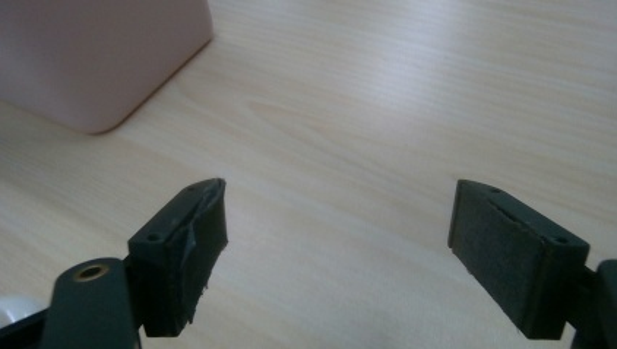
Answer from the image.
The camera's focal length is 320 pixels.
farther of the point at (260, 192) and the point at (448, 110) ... The point at (448, 110).
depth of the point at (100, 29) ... 7.4 inches.
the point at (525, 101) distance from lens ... 8.6 inches.
